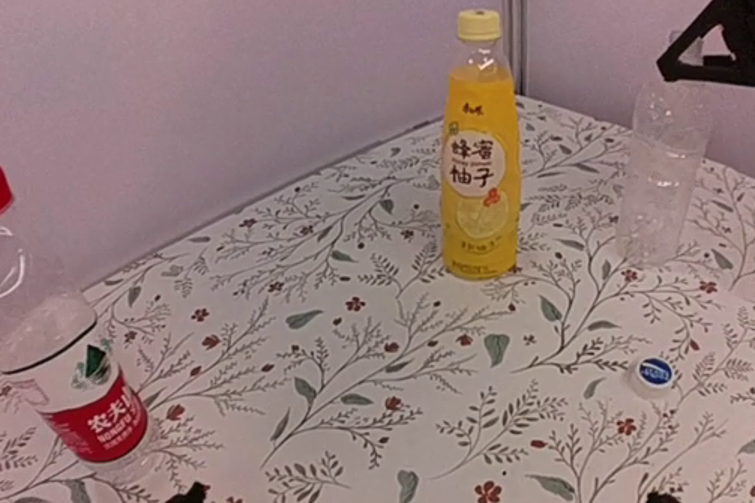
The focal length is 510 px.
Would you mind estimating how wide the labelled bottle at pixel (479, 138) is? about 58 mm
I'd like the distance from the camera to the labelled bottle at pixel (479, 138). about 361 mm
